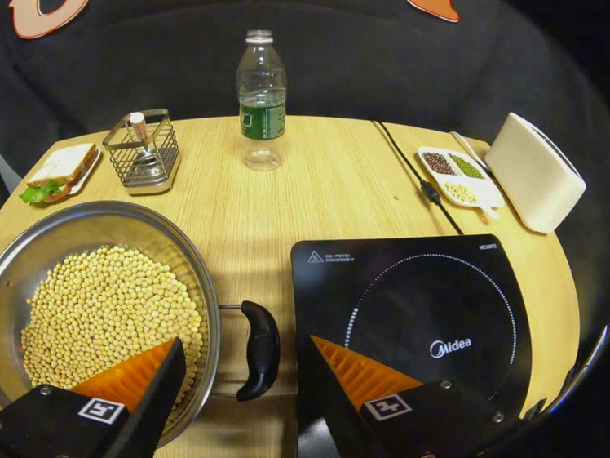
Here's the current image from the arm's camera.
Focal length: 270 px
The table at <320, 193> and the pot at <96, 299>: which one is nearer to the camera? the pot
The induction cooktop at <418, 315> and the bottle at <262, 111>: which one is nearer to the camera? the induction cooktop
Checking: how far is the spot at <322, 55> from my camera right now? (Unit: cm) 45.8 centimeters
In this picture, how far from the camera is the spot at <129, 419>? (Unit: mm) 52 millimeters
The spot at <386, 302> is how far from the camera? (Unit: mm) 210 millimeters
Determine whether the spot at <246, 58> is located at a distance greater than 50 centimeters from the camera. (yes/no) no
